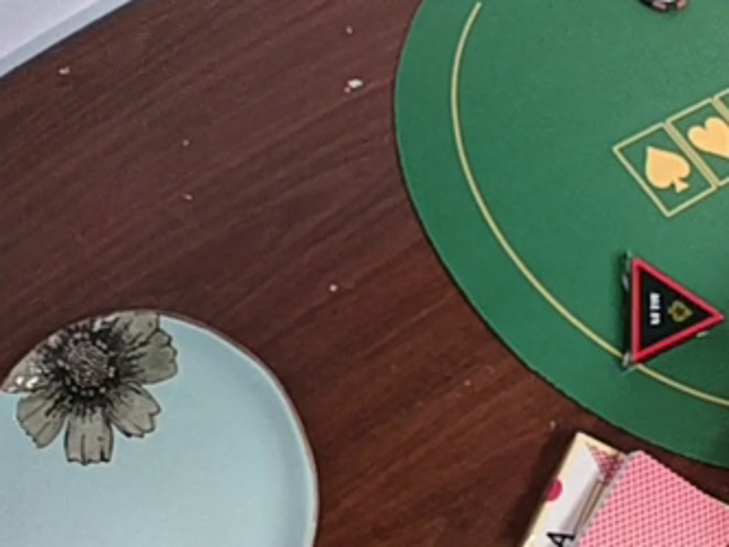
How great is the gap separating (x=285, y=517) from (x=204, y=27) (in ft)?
1.110

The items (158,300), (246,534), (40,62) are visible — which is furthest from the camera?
(40,62)

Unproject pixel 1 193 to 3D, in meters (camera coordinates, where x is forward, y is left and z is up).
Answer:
(0.455, 0.244, 0.056)

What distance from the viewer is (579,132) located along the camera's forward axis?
0.437 meters

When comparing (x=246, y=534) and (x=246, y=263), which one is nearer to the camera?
(x=246, y=534)

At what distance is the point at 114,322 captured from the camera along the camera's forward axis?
0.387 meters

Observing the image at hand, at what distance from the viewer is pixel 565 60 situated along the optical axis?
461 millimetres

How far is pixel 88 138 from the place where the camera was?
0.465 metres

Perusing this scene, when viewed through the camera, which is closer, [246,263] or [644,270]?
[644,270]

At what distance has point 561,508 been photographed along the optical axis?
1.080 ft

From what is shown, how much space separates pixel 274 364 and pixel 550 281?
158 millimetres

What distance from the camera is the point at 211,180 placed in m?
0.443

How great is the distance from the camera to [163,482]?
1.185ft

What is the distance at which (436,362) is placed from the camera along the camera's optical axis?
0.386 meters

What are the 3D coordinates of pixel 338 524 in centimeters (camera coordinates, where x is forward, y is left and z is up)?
(35.5, 1.5, -12.5)

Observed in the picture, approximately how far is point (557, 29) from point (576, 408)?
26.1 centimetres

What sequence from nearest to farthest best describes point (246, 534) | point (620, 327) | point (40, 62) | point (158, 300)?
point (246, 534), point (620, 327), point (158, 300), point (40, 62)

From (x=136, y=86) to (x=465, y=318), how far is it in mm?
274

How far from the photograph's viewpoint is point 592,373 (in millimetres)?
374

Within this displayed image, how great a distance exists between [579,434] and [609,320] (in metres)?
0.073

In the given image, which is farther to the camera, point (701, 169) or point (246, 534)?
point (701, 169)

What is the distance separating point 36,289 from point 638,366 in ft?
1.162

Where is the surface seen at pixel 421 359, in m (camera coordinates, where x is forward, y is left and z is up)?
(0.387, -0.030, -0.046)
